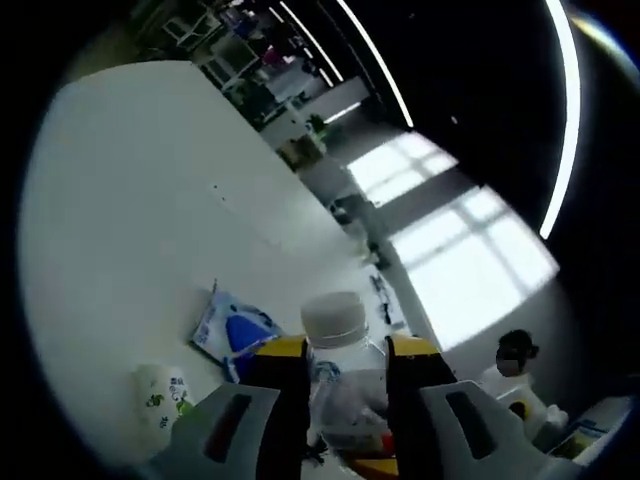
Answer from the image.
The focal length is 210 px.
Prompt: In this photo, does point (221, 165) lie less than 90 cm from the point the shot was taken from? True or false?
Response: True.

